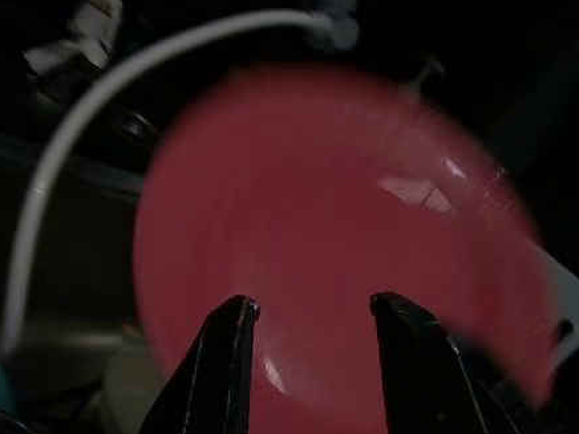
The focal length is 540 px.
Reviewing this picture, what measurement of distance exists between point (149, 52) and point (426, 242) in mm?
240

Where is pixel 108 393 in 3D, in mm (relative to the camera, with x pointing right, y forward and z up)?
(-165, 481, -161)

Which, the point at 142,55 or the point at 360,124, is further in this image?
the point at 142,55

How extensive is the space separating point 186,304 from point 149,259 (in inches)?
0.86

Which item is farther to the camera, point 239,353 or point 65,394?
point 65,394

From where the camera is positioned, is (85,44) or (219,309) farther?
(85,44)

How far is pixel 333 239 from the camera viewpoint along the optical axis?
23.7 cm

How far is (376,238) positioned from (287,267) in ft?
0.142

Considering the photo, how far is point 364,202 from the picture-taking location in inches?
9.58

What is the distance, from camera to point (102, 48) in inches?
17.14

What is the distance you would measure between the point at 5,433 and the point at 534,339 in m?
0.343

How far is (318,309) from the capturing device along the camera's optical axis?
22.4 cm

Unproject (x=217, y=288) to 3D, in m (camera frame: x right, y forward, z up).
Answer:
(-0.028, 0.209, -0.028)

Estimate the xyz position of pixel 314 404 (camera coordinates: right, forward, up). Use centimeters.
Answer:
(0.9, 20.3, -7.1)

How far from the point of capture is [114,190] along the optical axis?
20.06 inches

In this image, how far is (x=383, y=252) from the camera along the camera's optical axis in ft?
0.787

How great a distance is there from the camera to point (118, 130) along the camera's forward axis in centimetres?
52.6

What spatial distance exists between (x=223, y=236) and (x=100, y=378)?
41.9cm

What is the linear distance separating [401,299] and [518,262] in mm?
170

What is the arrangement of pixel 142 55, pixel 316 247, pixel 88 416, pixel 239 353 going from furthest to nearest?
pixel 88 416 > pixel 142 55 > pixel 316 247 > pixel 239 353

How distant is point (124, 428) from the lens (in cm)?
46.7

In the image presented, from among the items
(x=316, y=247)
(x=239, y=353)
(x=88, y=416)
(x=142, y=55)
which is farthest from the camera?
(x=88, y=416)

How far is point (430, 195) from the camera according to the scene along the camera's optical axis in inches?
9.54
